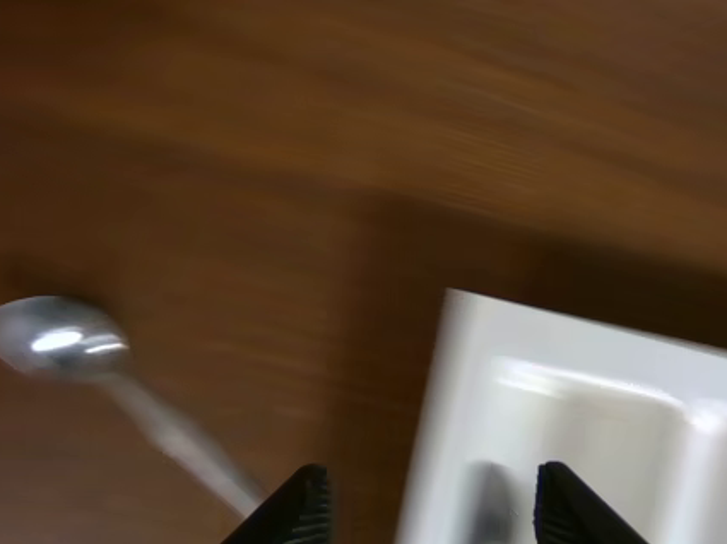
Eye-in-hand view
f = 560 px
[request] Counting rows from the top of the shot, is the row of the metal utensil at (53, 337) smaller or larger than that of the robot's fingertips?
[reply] smaller
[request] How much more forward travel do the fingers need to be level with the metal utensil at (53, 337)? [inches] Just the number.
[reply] 4.4
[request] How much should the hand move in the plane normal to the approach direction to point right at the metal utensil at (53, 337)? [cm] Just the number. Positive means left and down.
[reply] 14.8, 3.6
